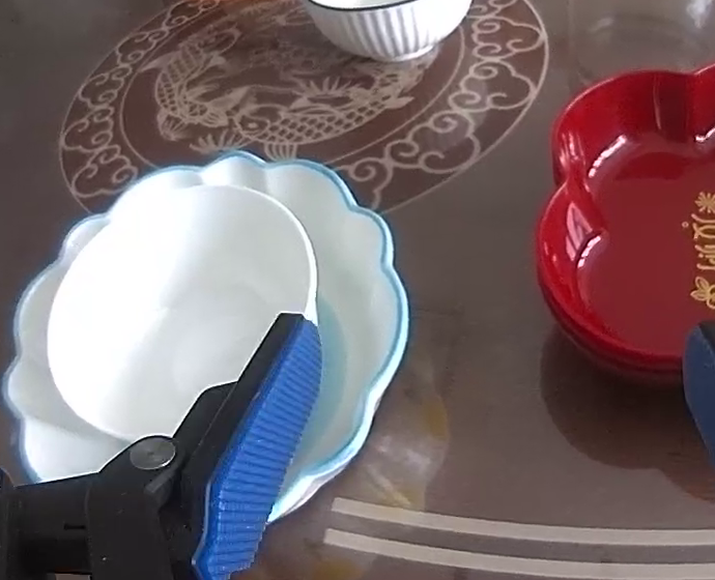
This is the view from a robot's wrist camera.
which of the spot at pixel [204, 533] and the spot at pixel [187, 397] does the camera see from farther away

The spot at pixel [187, 397].

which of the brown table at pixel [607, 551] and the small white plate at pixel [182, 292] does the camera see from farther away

The small white plate.

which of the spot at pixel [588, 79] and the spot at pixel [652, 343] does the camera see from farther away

The spot at pixel [588, 79].

